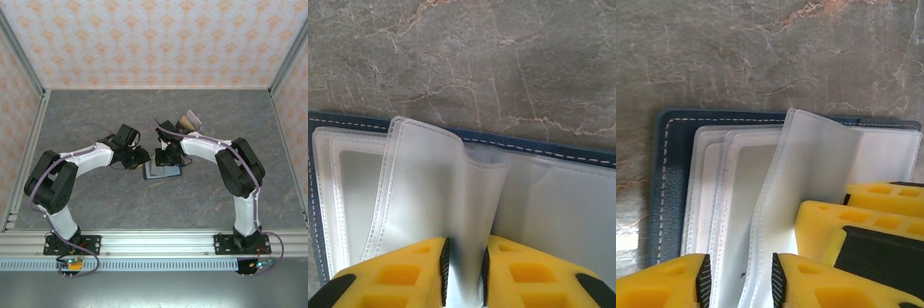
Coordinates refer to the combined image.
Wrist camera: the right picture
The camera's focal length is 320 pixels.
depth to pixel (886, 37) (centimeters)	16
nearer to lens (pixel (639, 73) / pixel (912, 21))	pixel (639, 73)
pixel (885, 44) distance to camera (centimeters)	16
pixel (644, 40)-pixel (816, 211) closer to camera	pixel (644, 40)
